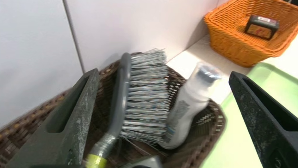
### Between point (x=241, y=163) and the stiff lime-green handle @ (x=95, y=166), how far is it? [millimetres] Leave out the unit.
256

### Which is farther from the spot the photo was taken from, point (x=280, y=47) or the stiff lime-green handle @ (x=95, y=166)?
point (x=280, y=47)

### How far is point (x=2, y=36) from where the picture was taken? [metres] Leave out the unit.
0.178

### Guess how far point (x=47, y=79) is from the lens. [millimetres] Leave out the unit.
243

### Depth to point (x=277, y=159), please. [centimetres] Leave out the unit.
8.0

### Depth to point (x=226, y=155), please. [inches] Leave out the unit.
13.2

